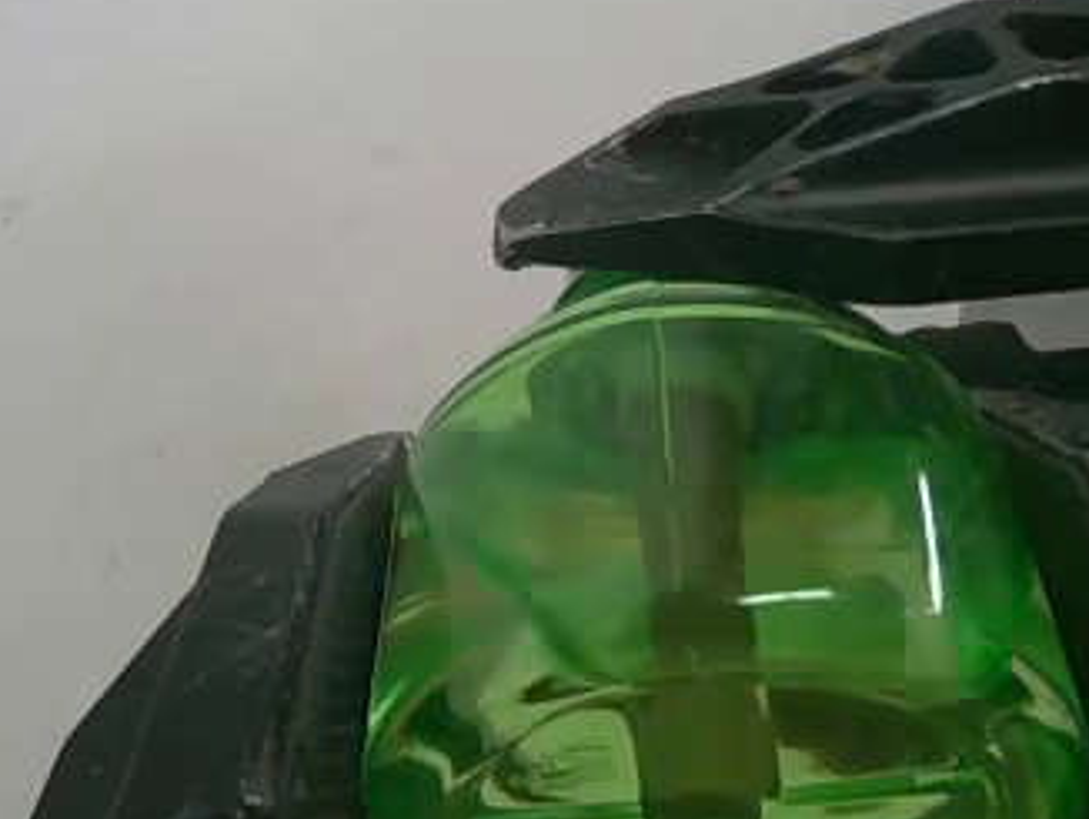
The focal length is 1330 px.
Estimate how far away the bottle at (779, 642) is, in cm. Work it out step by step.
True size: about 4.1 cm
Edges: (390, 596), (1067, 677)
Size in the image = sqrt((1067 - 390)^2 + (677 - 596)^2) = 682 px
Distance = focal length * true size / size in the image = 1330 * 4.1 / 682 = 8.0 cm
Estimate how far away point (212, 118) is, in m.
0.24
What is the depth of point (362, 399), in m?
0.28
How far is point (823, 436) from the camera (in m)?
0.08
